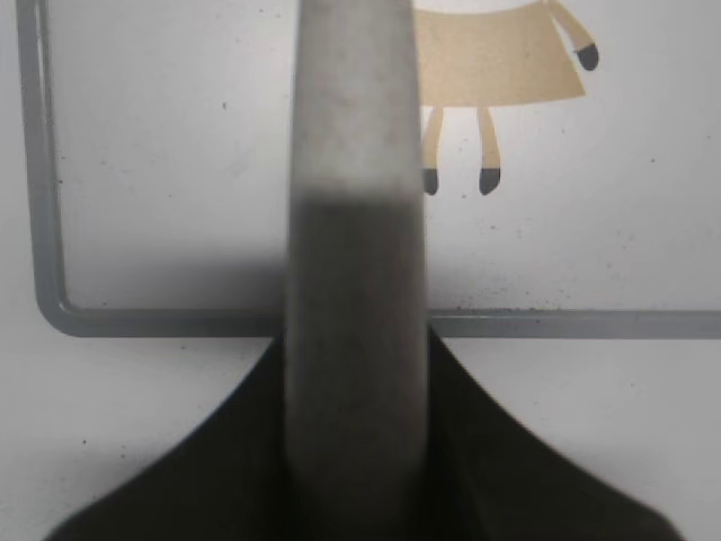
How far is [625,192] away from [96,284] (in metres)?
0.136

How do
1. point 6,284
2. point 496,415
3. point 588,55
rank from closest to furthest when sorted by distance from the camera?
point 496,415 → point 588,55 → point 6,284

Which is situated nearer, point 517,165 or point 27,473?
point 517,165

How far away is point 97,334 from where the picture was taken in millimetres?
151

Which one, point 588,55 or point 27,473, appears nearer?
point 588,55

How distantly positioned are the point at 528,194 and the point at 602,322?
0.037 meters

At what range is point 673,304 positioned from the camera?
0.448 ft

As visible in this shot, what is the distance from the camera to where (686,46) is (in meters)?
0.128

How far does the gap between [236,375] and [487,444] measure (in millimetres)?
95

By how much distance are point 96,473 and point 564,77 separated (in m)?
0.165

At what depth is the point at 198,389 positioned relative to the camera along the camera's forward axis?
6.07 inches

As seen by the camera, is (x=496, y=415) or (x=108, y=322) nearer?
(x=496, y=415)

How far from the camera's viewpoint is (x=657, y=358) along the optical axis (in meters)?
0.144

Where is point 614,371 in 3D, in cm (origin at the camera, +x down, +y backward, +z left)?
(3.2, -14.5, -6.6)

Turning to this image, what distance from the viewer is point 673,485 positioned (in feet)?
0.486

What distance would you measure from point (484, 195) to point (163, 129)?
0.269 ft

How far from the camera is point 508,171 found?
13.5 centimetres

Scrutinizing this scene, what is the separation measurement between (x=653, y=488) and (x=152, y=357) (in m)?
0.140

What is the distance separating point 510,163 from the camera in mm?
135

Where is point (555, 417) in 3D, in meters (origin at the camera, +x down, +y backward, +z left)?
(0.045, -0.148, -0.051)

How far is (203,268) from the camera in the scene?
0.144 m

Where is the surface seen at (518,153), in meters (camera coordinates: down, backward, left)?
(-0.023, -0.134, -0.038)

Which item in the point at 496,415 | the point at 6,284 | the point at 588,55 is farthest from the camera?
the point at 6,284
